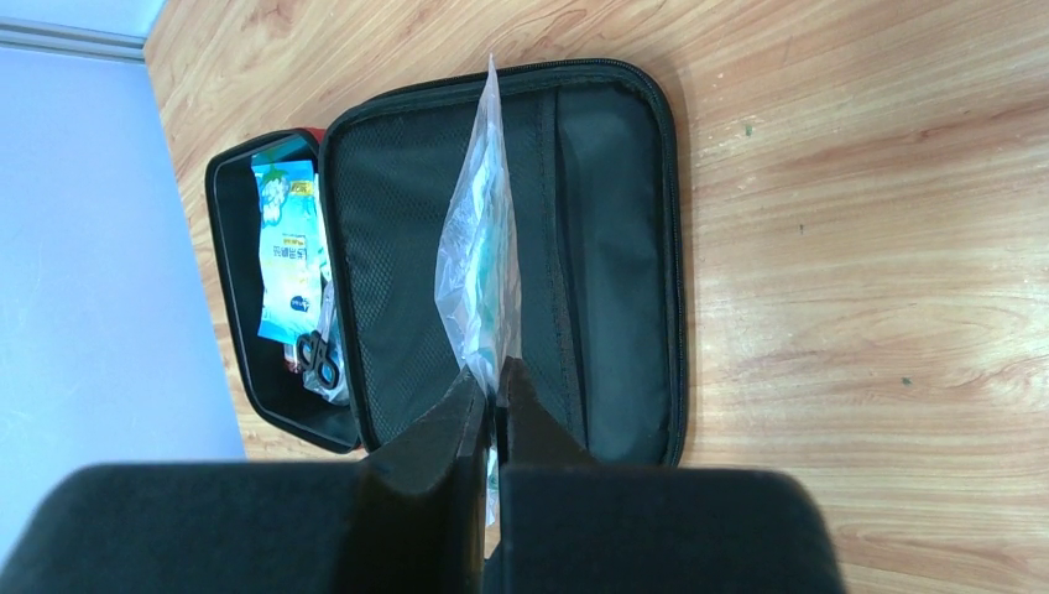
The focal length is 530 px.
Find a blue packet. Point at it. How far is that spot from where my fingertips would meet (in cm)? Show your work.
Where the fingertips would meet: pixel (498, 364), depth: about 14.9 cm
Blue packet: pixel (293, 248), depth: about 48.8 cm
Ahead = object depth - fingertip depth = 48.8 - 14.9 = 33.9 cm
Right of the fingertips: about -20.2 cm
Down from the fingertips: about -6.2 cm
Straight-line distance = sqrt(ahead^2 + right^2 + down^2) = sqrt(33.9^2 + (-20.2)^2 + (-6.2)^2) = 39.9 cm
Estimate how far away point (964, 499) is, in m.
0.229
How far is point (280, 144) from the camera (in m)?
0.421
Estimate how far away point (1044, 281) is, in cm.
20.0
